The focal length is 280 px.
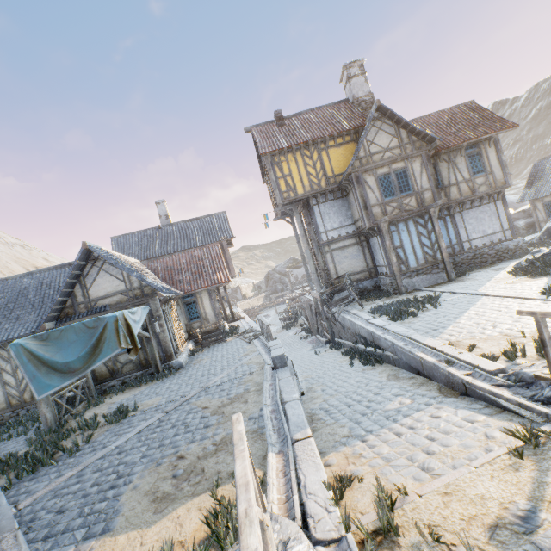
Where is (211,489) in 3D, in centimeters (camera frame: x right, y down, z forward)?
(-96, 321, 413)

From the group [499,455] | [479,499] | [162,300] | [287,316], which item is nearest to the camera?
[479,499]

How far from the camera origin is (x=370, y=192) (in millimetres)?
14875

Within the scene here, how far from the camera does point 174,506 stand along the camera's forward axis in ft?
13.1

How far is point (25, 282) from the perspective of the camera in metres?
13.6

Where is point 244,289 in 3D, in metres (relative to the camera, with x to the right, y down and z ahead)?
(-6.58, 2.98, 57.72)

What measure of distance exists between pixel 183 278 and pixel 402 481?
16.8 m

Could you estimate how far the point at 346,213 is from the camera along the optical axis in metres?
17.2

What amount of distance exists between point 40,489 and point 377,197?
16.2m

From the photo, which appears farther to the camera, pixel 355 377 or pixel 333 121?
pixel 333 121

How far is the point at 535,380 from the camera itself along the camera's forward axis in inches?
159

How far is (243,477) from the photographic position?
2137 mm

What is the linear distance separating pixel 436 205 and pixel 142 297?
14871mm

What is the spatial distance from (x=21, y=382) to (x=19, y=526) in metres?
9.85

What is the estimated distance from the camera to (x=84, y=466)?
5.93 m

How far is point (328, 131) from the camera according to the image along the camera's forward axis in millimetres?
16531

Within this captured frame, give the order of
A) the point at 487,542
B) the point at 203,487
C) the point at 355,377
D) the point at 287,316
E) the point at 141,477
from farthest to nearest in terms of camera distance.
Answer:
the point at 287,316
the point at 355,377
the point at 141,477
the point at 203,487
the point at 487,542

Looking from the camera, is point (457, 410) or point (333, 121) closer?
point (457, 410)

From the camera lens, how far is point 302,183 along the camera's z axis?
16562mm

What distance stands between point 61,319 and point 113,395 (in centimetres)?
415

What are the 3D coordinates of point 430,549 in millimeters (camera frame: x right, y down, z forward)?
(1365, 2409, 2420)

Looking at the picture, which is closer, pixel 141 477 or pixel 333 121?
pixel 141 477

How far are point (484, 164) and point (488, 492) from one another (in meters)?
18.1
